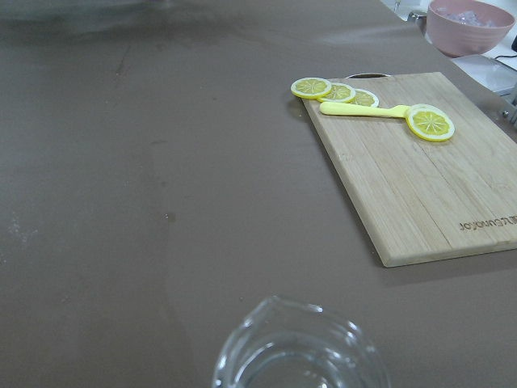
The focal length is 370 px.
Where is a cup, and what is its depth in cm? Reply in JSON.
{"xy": [289, 343], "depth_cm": 29.2}
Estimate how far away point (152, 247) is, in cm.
35.8
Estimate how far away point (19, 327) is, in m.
0.30
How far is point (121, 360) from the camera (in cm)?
28.3
